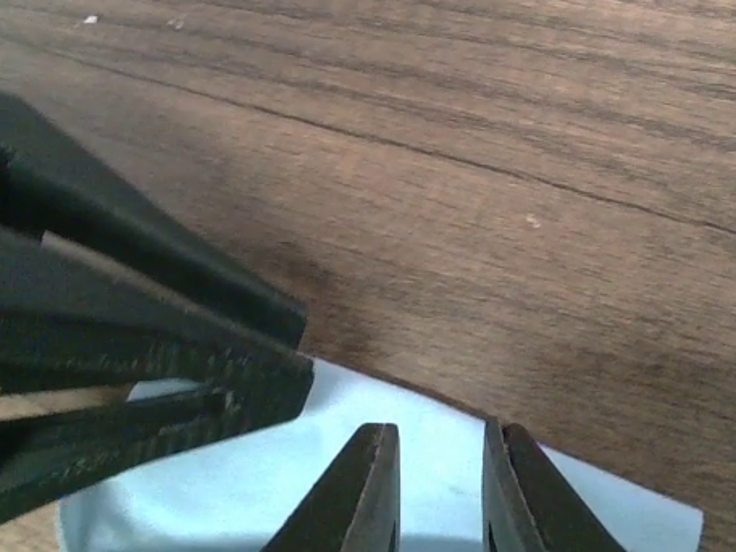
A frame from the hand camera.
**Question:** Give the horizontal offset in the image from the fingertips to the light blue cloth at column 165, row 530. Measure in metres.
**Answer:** 0.064 m left.

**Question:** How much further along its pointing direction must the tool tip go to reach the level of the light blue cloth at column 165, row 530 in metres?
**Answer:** 0.031 m.

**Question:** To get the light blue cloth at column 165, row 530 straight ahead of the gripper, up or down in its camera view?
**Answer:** Down.

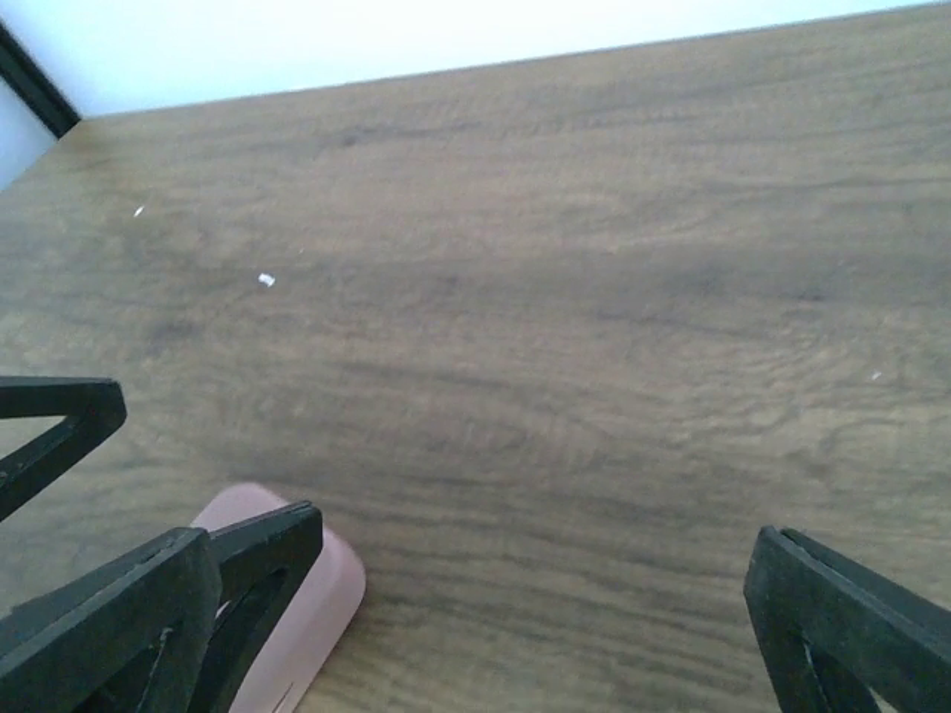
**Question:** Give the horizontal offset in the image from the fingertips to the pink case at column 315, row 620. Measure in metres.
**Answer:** 0.053 m left.

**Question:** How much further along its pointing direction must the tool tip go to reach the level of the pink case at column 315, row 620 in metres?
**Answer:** 0.060 m.

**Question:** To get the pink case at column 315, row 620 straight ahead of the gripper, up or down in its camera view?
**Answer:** Down.

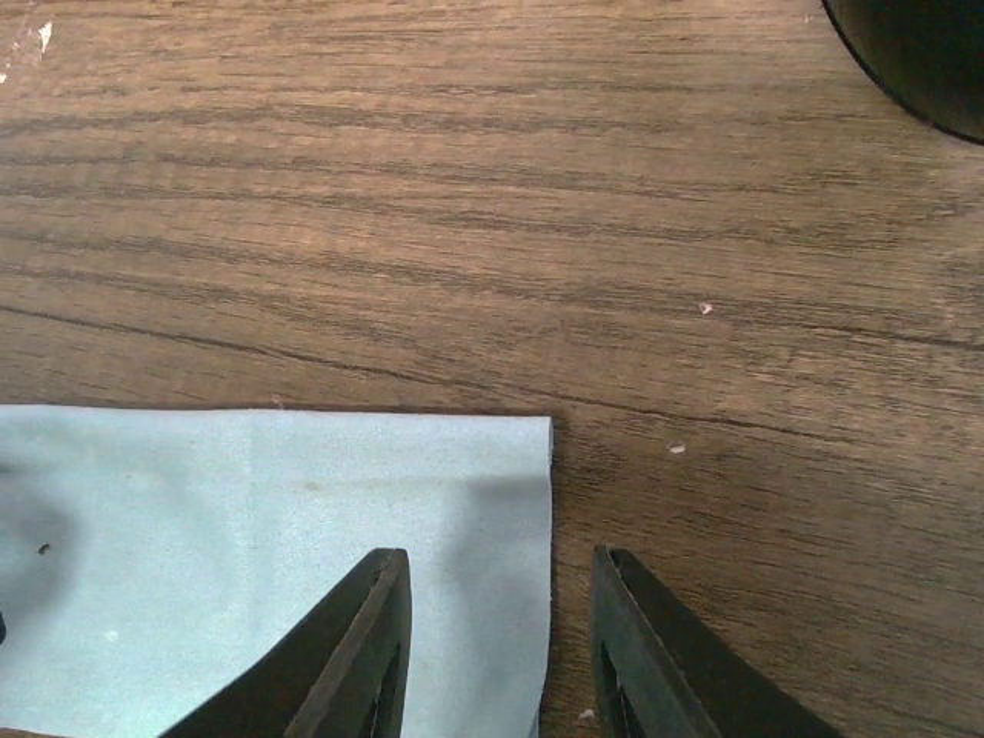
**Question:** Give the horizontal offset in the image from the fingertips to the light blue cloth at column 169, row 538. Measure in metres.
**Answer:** 0.071 m left.

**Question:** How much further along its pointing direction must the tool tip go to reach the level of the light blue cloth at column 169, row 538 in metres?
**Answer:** 0.029 m.

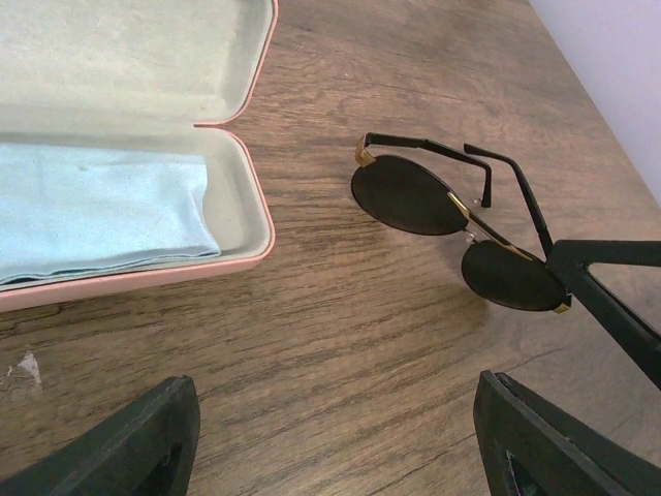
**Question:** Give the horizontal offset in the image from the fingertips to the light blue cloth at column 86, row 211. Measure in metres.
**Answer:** 0.094 m left.

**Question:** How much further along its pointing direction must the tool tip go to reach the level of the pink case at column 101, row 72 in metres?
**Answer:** 0.100 m.

